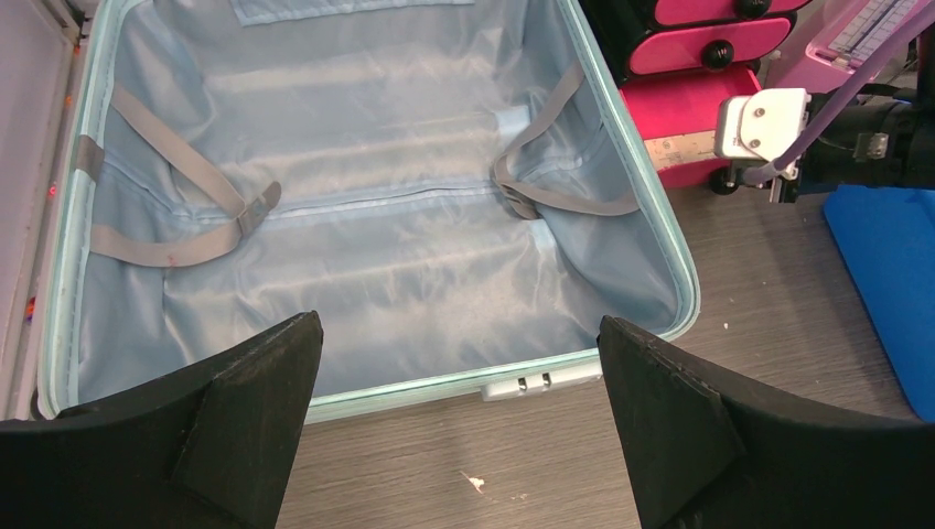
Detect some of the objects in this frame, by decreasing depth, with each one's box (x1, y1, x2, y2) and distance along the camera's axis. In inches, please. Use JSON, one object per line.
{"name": "pink plastic object", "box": [765, 0, 929, 93], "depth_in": 21.0}
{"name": "pink plastic object", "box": [621, 65, 760, 188], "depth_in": 20.9}
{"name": "open gray suitcase", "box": [0, 0, 699, 421], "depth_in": 18.9}
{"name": "pink plastic object", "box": [630, 18, 792, 75], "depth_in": 18.5}
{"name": "red drawer cabinet", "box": [580, 0, 810, 84], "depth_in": 17.8}
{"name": "blue mat", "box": [825, 186, 935, 422], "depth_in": 17.2}

